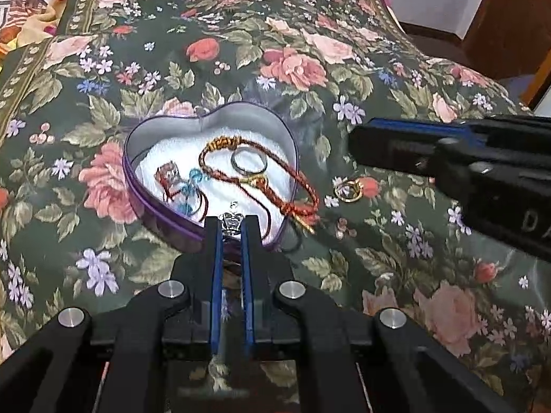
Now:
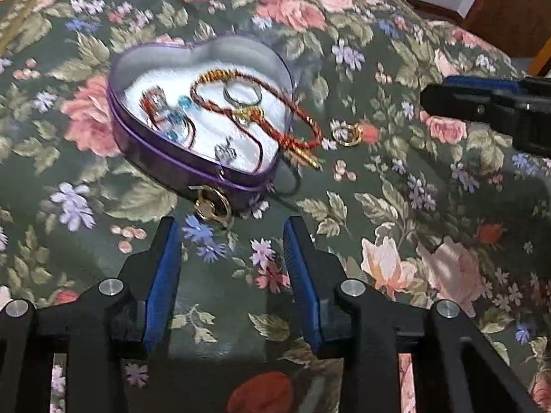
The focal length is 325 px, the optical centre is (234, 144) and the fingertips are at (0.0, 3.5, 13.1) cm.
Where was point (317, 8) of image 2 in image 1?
[318, 62]
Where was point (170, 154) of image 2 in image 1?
[185, 227]
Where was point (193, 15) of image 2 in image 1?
[200, 75]
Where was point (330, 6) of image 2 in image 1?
[331, 57]
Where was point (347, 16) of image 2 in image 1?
[347, 68]
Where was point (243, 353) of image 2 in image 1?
[255, 397]
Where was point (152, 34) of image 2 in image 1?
[160, 96]
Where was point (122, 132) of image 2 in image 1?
[138, 202]
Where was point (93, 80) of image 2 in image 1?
[107, 146]
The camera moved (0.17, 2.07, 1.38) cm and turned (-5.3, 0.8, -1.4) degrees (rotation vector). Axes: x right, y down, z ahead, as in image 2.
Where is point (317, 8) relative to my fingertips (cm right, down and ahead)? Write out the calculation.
In image 1: (318, 62)
Lens distortion: too large to triangulate
Depth: about 25.9 cm
Right of the camera: about 7.3 cm
Down from the camera: about -11.8 cm
Offset = (right, down, depth) - fingertips = (7.3, -11.8, 25.9) - (0.0, 3.5, 13.1) = (7.3, -15.3, 12.8) cm
Between the fingers? no
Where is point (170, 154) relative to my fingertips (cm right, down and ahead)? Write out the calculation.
In image 1: (185, 227)
Lens distortion: small
With the camera's turn undone = (185, 227) rotated by (5.3, -0.8, 1.4) degrees = (180, 195)
Disparity in y = 195 - 154 = 41 px
Pixels from centre = 195 - 144 = 51 px
Depth = (focal length * move down - pixels from centre * move ahead) / disparity = (325 * 2.07 - 51 * 1.38) / 41 = (672.75 - 70.38) / 41 = 602.37 / 41 = 14.7 cm
Right of the camera = (x - centre x) * depth / focal length = (170 - 234) * 14.7 / 325 = -2.9 cm
Down from the camera = (y - centre y) * depth / focal length = (154 - 144) * 14.7 / 325 = 0.5 cm
Offset = (right, down, depth) - fingertips = (-2.9, 0.5, 14.7) - (0.0, 3.5, 13.1) = (-2.9, -3.0, 1.6) cm
Between the fingers? no
